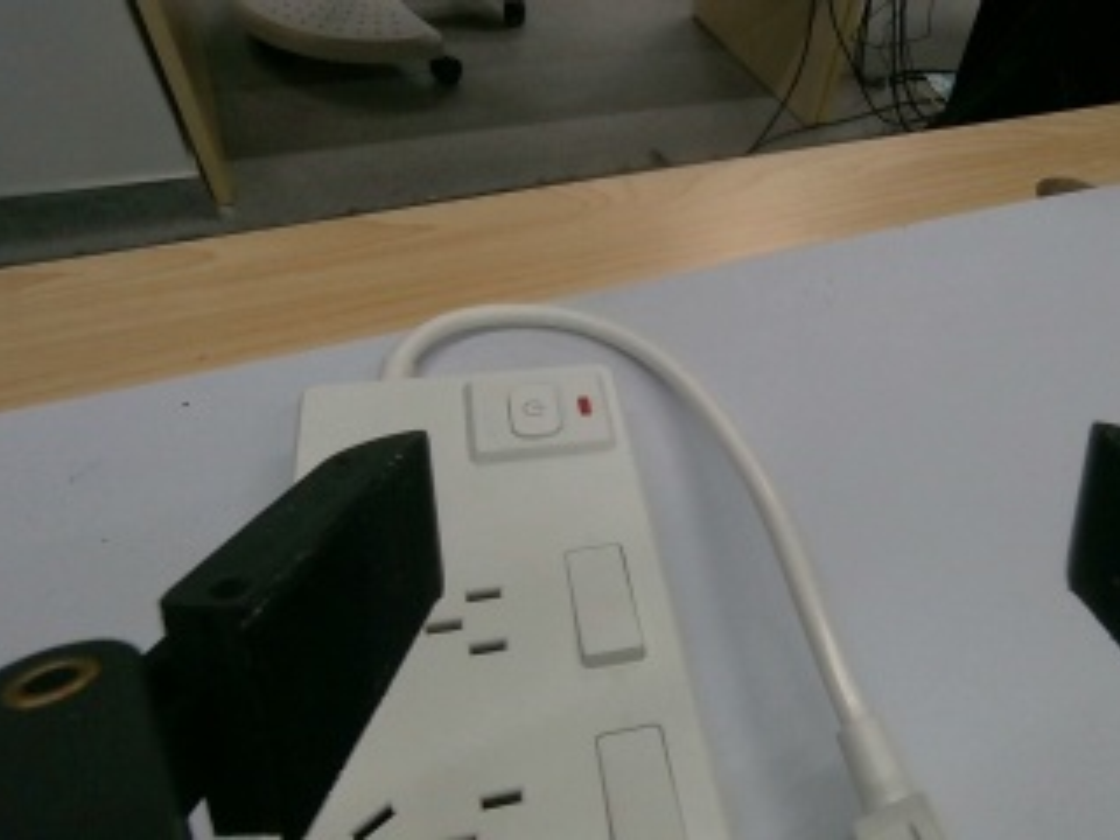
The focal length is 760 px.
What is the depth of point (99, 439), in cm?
21.4
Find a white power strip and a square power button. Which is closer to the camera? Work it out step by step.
White power strip: pixel (533, 740), depth ~ 15.4 cm
Square power button: pixel (537, 411), depth ~ 20.7 cm
Comparison: 15.4 < 20.7
Answer: white power strip
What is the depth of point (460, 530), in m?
0.18
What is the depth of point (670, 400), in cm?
25.4
